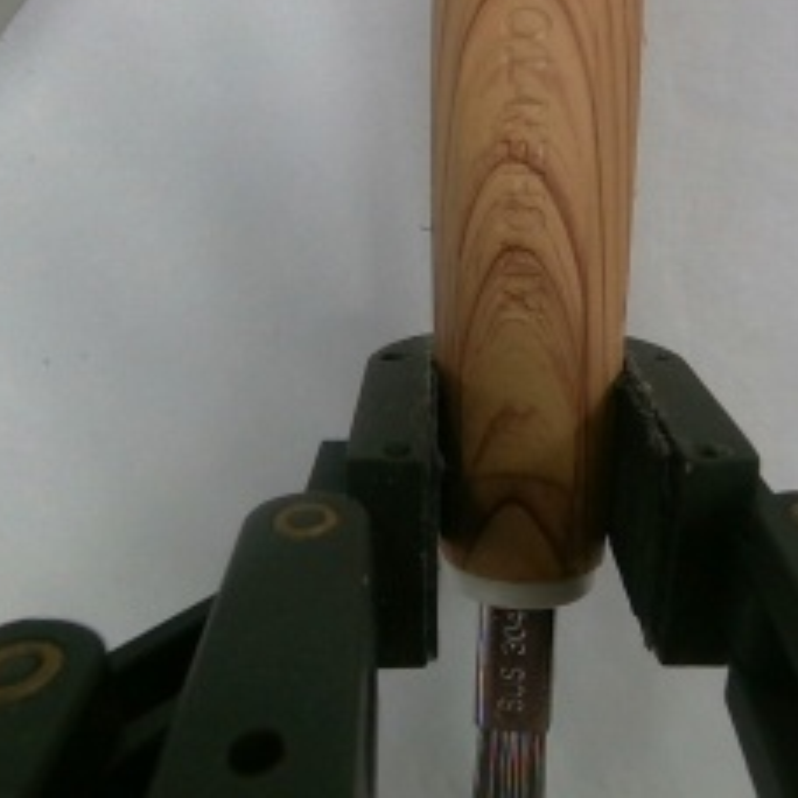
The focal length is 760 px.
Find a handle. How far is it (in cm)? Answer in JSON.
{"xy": [533, 15], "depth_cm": 7.7}
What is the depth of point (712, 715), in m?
0.13
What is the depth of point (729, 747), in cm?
13.3
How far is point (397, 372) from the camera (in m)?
0.09
